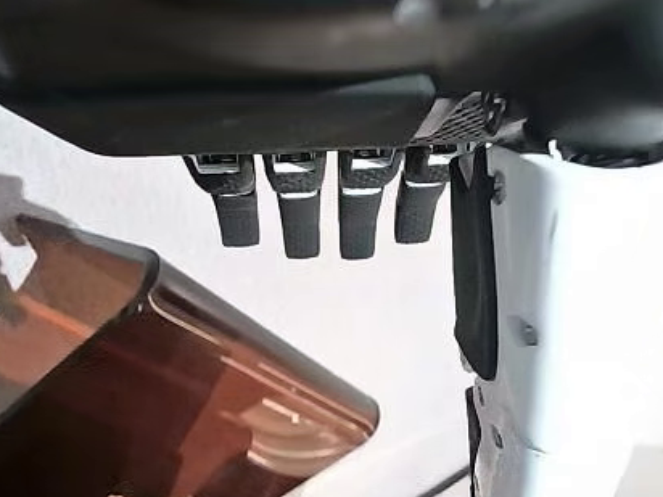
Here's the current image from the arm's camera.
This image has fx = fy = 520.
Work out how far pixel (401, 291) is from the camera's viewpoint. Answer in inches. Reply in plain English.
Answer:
Relative to the camera, pixel (401, 291) sits at a depth of 41.4 in.
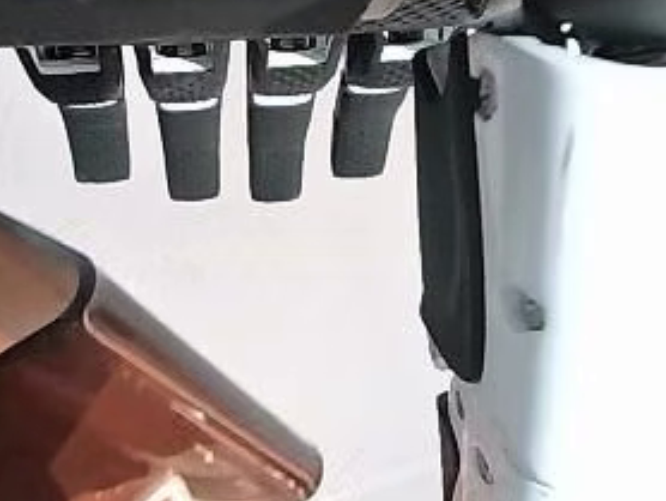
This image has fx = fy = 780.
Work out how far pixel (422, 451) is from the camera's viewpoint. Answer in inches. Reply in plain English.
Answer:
Relative to the camera, pixel (422, 451) sits at a depth of 56.1 in.
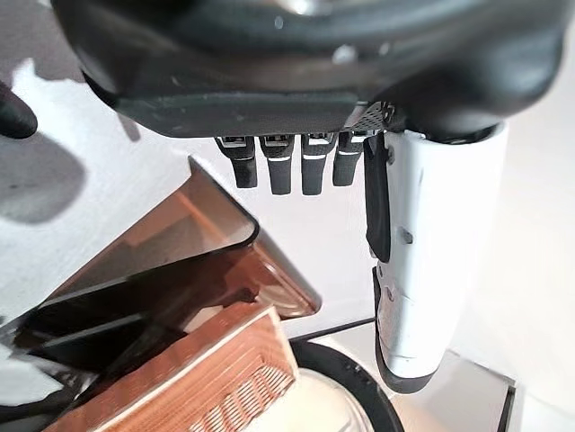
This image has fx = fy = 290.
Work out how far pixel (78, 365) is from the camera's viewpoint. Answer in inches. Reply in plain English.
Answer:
Relative to the camera, pixel (78, 365) sits at a depth of 17.2 in.
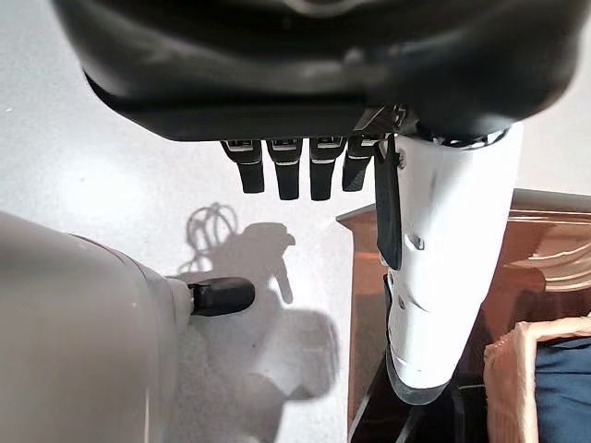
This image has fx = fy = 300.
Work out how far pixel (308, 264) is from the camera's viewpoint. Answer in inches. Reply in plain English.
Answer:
Relative to the camera, pixel (308, 264) sits at a depth of 22.2 in.
